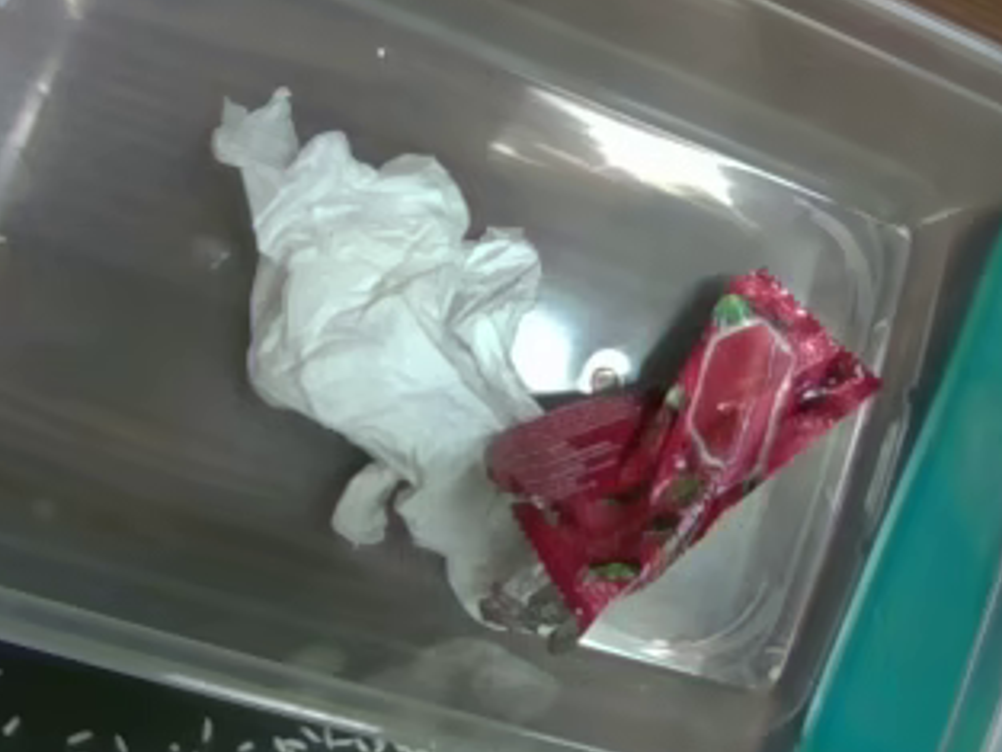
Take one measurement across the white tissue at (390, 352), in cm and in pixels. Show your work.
Real size ≈ 7.0 cm
Edge pixels: (252, 374), (514, 334)
Size in the image = sqrt((514 - 252)^2 + (374 - 334)^2) = 265 px
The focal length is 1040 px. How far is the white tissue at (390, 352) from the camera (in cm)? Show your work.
Depth = focal length * real size / size in the image = 1040 * 7.0 / 265 = 27.5 cm
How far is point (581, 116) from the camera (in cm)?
32.4
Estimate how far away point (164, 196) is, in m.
0.30
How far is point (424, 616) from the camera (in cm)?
31.6
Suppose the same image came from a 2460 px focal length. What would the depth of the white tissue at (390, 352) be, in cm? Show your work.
Depth = focal length * real size / size in the image = 2460 * 7.0 / 265 = 65.0 cm
